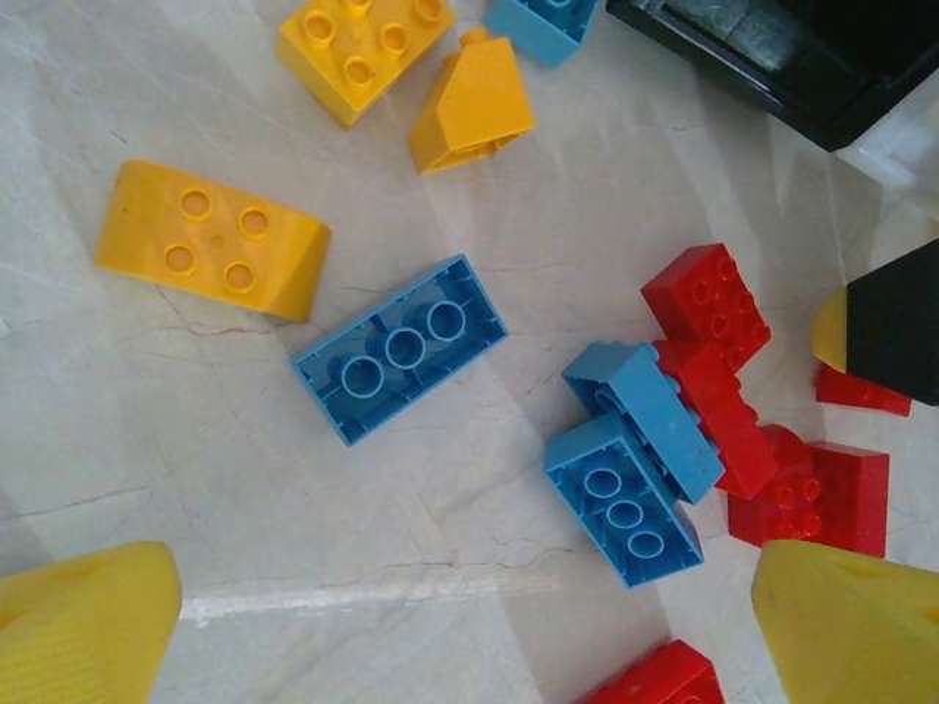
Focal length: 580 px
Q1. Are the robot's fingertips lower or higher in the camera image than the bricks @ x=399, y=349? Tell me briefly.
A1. In the camera image, the robot's fingertips appear lower than the bricks @ x=399, y=349.

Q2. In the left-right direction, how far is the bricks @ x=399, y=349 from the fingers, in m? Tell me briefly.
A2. Close to 0.020 metres left.

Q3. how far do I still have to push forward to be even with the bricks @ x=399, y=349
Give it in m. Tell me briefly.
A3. 0.102 metres forward.

